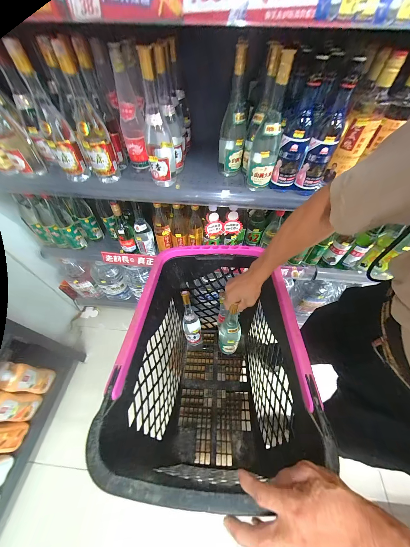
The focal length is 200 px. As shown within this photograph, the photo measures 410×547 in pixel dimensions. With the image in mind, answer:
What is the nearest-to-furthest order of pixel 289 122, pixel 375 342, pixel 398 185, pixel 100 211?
pixel 398 185 < pixel 375 342 < pixel 289 122 < pixel 100 211

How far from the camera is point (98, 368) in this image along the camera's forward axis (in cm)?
112.7

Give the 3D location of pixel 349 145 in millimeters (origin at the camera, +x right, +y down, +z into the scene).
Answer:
(329, -291, 448)

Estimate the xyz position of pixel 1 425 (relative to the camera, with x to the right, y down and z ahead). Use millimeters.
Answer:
(-734, 548, 712)

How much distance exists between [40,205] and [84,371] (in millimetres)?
864

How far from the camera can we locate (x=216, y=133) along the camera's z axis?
788 mm

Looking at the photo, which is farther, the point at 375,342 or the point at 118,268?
the point at 118,268

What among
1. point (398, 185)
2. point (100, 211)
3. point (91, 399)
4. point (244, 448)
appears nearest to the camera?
point (398, 185)

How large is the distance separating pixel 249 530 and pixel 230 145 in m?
0.773

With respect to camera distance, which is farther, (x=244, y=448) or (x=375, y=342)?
(x=244, y=448)

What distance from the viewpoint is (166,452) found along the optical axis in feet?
2.019

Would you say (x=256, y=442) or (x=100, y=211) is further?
(x=100, y=211)

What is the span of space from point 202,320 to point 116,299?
0.557 meters

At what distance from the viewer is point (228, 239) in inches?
29.32

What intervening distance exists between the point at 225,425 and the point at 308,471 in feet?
1.671

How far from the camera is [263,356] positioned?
57.1cm

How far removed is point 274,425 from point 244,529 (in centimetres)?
27.8

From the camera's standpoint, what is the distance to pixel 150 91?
1.425ft

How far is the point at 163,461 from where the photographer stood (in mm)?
598

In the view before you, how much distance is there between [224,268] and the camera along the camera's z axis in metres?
0.705

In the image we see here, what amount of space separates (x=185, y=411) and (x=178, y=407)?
0.029 m

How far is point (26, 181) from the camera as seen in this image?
589mm

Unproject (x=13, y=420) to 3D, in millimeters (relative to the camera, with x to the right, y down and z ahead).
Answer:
(-721, 551, 742)
